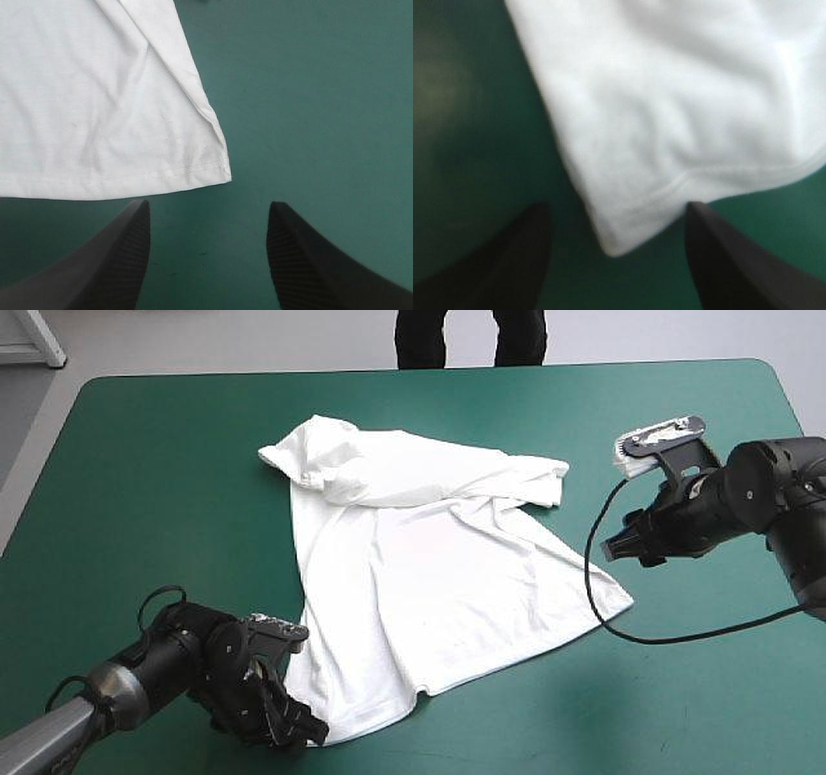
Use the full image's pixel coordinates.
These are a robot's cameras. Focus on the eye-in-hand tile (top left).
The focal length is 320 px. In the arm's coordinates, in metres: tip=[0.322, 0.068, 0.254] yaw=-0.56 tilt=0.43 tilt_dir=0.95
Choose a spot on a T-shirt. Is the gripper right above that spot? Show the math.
T-shirt: at (97, 116)
Where the gripper would land: (200, 188)
Error right in the picture: about -0.096 m
Error up in the picture: about 0.063 m
Picture right, in the arm's axes = (cos(yaw), sin(yaw)) = (cos(-0.56), sin(-0.56)) = (0.847, -0.531)
Picture up, in the arm's axes = (-sin(yaw), cos(yaw)) = (0.531, 0.847)
Move = error right * picture right + error up * picture up = -0.096 * (0.847, -0.531) + 0.063 * (0.531, 0.847) = (-0.048, 0.104) m
Target = tip + move = (0.322, 0.068) + (-0.048, 0.104) = (0.274, 0.172) m
Distance to move = sqrt((-0.048)^2 + 0.104^2) = 0.115 m
Lined up (within 0.02 m)? 0.115 >= 0.02, so no
